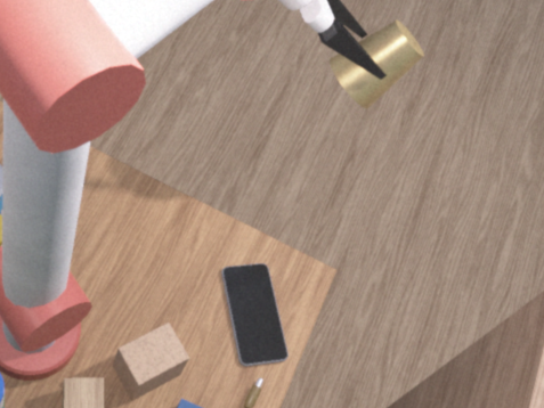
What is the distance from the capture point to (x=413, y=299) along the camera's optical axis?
7.803ft

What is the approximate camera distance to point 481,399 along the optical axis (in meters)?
1.30

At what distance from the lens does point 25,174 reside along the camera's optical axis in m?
0.79

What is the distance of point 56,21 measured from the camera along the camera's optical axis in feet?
2.15

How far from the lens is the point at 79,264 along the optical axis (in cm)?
131.8

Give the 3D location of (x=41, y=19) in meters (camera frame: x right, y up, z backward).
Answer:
(-0.171, 0.137, -0.652)

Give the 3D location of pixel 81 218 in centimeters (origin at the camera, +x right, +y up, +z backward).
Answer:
(-28.9, -2.2, -135.3)

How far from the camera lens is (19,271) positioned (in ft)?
3.20

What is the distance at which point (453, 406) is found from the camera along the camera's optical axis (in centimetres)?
141.1

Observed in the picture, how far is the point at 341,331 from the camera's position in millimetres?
2285

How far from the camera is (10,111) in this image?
2.360 ft

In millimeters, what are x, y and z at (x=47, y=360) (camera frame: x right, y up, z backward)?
(-303, -212, -1208)
